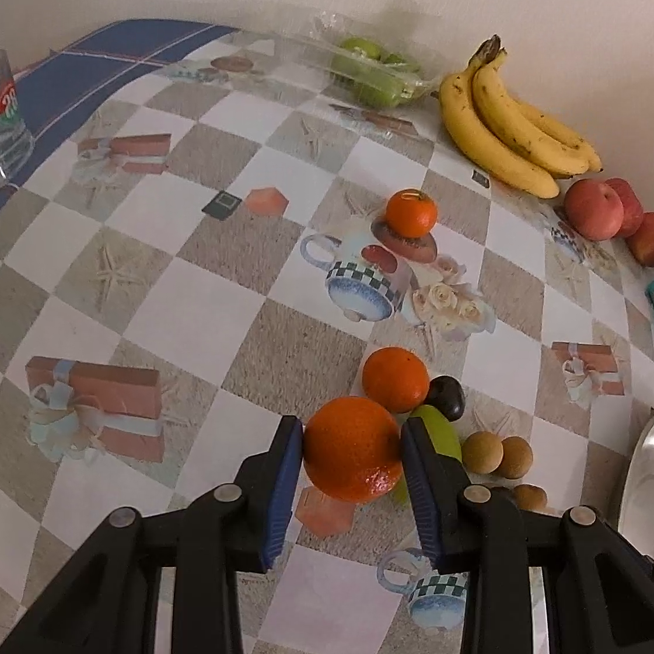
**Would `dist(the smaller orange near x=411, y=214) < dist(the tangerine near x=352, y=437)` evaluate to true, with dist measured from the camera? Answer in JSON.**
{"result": "no"}

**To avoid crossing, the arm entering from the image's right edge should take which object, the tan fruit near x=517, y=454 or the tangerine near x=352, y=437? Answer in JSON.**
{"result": "the tan fruit"}

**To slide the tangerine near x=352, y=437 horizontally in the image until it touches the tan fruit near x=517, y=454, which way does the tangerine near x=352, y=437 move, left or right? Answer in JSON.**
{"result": "right"}

